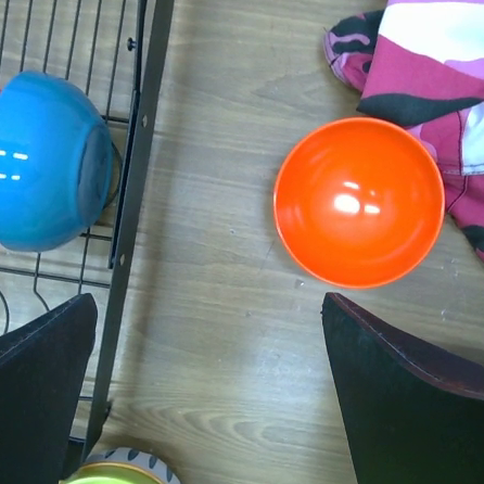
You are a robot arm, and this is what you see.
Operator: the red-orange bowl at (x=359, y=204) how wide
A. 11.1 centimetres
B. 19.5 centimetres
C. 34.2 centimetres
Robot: A
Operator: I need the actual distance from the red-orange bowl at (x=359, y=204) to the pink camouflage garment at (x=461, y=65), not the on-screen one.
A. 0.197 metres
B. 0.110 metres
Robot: B
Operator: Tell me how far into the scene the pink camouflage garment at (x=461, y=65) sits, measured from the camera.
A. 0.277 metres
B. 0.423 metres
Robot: A
